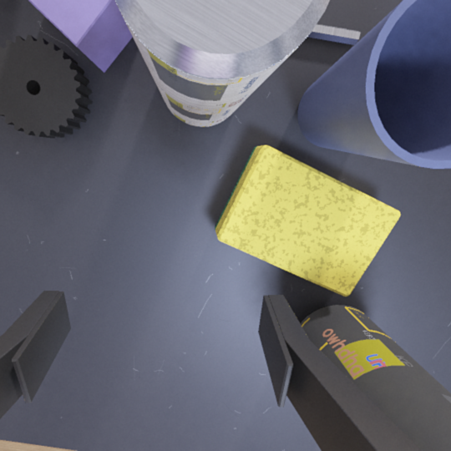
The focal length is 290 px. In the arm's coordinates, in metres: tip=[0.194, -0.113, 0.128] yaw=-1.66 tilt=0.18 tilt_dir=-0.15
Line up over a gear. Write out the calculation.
Gear: pixel (22, 88)
Spot straight below the gripper: (177, 234)
Offset right in the picture ≈ -0.090 m
Offset up in the picture ≈ 0.093 m
Picture right, in the arm's axes = (cos(yaw), sin(yaw)) = (cos(-1.66), sin(-1.66)) = (-0.089, -0.996)
Picture up, in the arm's axes = (-sin(yaw), cos(yaw)) = (0.996, -0.089)
Move = offset right × picture right + offset up × picture up = -0.090 × (-0.089, -0.996) + 0.093 × (0.996, -0.089) = (0.101, 0.081) m
New position = tip + move = (0.194, -0.113) + (0.101, 0.081) = (0.295, -0.032) m
Length of the move = √(0.101² + 0.081²) = 0.129 m
Already lined up (within 0.02 m)? 0.129 ≥ 0.02, so no
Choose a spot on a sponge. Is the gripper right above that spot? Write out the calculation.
Sponge: pixel (304, 220)
Spot straight below the gripper: (177, 234)
Offset right in the picture ≈ 0.083 m
Offset up in the picture ≈ 0.018 m
Picture right, in the arm's axes = (cos(yaw), sin(yaw)) = (cos(-1.66), sin(-1.66)) = (-0.089, -0.996)
Picture up, in the arm's axes = (-sin(yaw), cos(yaw)) = (0.996, -0.089)
Move = offset right × picture right + offset up × picture up = 0.083 × (-0.089, -0.996) + 0.018 × (0.996, -0.089) = (0.011, -0.084) m
New position = tip + move = (0.194, -0.113) + (0.011, -0.084) = (0.205, -0.197) m
Length of the move = √(0.011² + (-0.084)²) = 0.085 m
Lined up (within 0.02 m)? 0.085 ≥ 0.02, so no
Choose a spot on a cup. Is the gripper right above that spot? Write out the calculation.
Cup: pixel (412, 88)
Spot straight below the gripper: (177, 234)
Offset right in the picture ≈ 0.126 m
Offset up in the picture ≈ 0.096 m
Picture right, in the arm's axes = (cos(yaw), sin(yaw)) = (cos(-1.66), sin(-1.66)) = (-0.089, -0.996)
Picture up, in the arm's axes = (-sin(yaw), cos(yaw)) = (0.996, -0.089)
Move = offset right × picture right + offset up × picture up = 0.126 × (-0.089, -0.996) + 0.096 × (0.996, -0.089) = (0.084, -0.134) m
New position = tip + move = (0.194, -0.113) + (0.084, -0.134) = (0.278, -0.247) m
Length of the move = √(0.084² + (-0.134)²) = 0.158 m
Lined up (within 0.02 m)? 0.158 ≥ 0.02, so no
